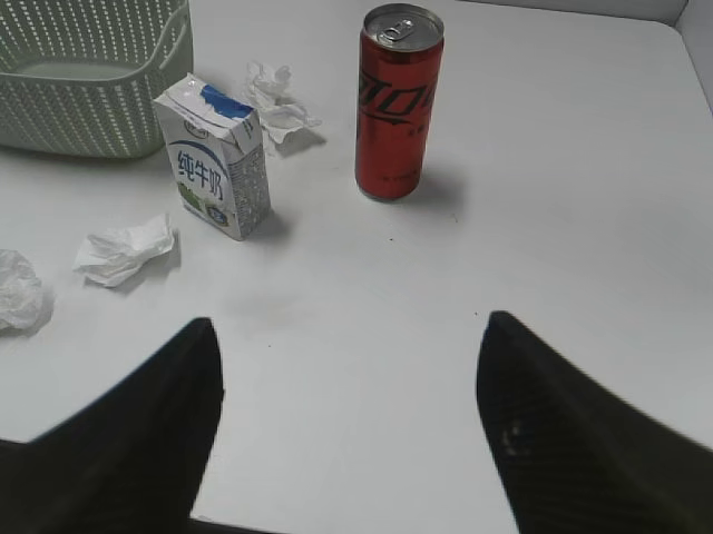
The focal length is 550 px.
**How far off is the cola near 400,102 from whoever took this picture?**
37.8 centimetres.

**distance from camera to the milk carton near 214,156?**
36.9 centimetres.

**camera to the spot at pixel 352,227 distance pls**
44.6 centimetres.

**The spot at pixel 118,314 — depth?**
39.5 centimetres.

**How far from the camera would you say the spot at pixel 294,175 is?**
48.3 centimetres.

**Please tell me the depth of the spot at pixel 601,515 as seen from the camera.**
6.7 centimetres.

**Of the spot at pixel 466,81 and the spot at pixel 308,170, which lies nearer to the camera?**
The spot at pixel 308,170.

